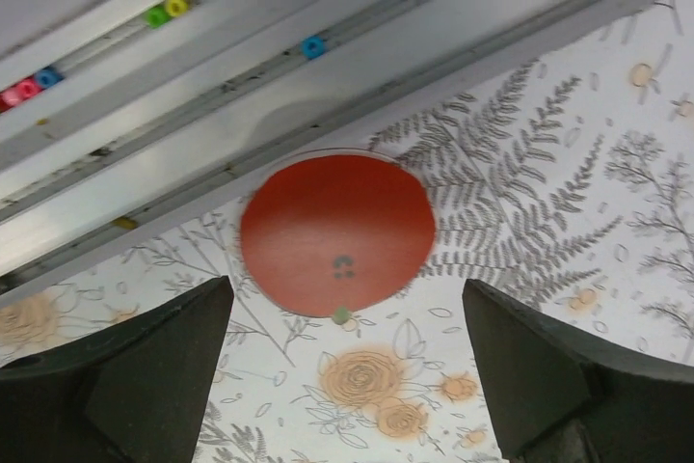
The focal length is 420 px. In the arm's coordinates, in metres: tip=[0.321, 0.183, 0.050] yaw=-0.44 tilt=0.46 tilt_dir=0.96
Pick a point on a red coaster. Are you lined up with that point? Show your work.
Red coaster: pixel (336, 217)
Spot straight below the gripper: (339, 243)
Offset right in the image ≈ -0.001 m
Offset up in the image ≈ 0.013 m
Image right, in the arm's axes = (cos(yaw), sin(yaw)) = (cos(-0.44), sin(-0.44)) = (0.905, -0.426)
Image up, in the arm's axes = (-sin(yaw), cos(yaw)) = (0.426, 0.905)
Move = offset right * image right + offset up * image up = -0.001 * (0.905, -0.426) + 0.013 * (0.426, 0.905) = (0.005, 0.012) m
Goal = tip + move = (0.321, 0.183) + (0.005, 0.012) = (0.326, 0.195) m
Distance to move = sqrt(0.005^2 + 0.012^2) = 0.013 m
Lined up (within 0.02 m)? 0.013 < 0.02, so yes
